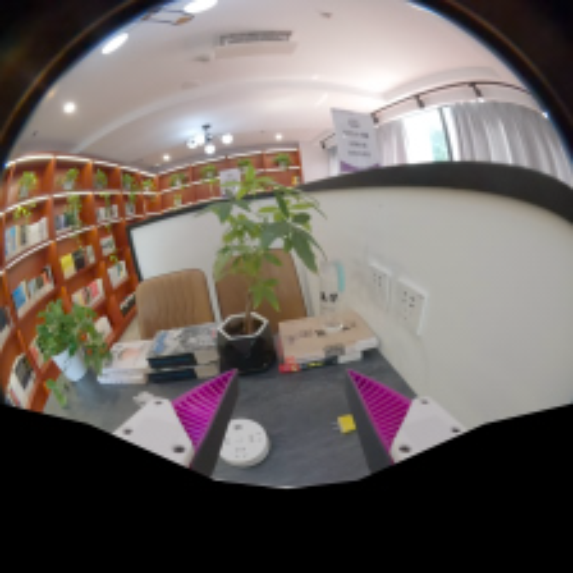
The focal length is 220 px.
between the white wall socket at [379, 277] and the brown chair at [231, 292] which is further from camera The brown chair.
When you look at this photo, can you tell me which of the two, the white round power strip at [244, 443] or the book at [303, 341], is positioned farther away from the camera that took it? The book.
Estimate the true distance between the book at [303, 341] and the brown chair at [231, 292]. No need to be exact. 584 millimeters.
